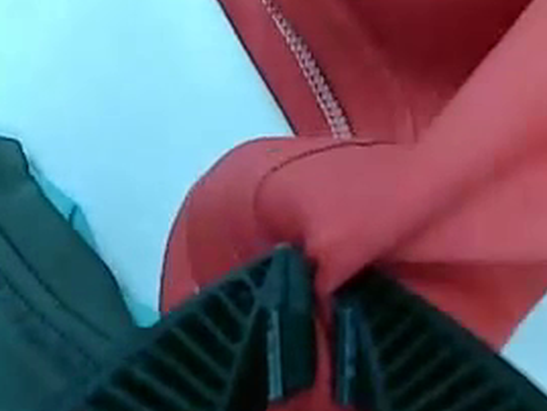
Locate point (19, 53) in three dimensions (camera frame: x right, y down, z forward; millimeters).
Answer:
(-78, -47, 291)

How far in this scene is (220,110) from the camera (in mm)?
257

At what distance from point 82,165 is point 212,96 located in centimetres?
5.4

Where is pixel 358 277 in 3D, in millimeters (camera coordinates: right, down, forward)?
(12, 10, 133)

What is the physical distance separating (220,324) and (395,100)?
0.375 ft

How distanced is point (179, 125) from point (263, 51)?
0.042 meters

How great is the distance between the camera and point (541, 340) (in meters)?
0.222

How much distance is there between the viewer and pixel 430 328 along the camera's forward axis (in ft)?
0.371

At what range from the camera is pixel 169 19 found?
25.9 cm

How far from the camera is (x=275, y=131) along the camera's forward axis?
24.9cm

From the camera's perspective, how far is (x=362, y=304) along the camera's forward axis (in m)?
0.124

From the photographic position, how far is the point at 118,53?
0.271 metres

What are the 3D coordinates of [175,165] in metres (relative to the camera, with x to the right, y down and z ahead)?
(-0.028, -0.012, 0.269)

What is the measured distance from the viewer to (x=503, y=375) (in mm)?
102

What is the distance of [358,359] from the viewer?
0.383 feet
